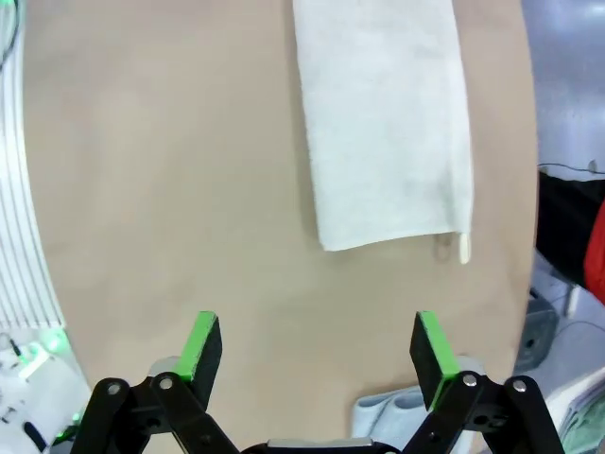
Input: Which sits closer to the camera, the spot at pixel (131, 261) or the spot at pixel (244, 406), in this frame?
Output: the spot at pixel (131, 261)
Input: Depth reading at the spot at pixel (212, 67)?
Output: 29.2 cm
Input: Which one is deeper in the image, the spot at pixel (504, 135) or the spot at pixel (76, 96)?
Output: the spot at pixel (504, 135)
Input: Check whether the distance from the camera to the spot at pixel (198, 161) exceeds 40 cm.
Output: no
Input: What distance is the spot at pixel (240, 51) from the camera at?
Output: 29.0 cm
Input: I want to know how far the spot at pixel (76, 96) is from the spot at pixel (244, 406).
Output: 41.0 cm
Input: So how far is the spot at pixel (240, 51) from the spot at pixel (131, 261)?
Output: 24.0 cm
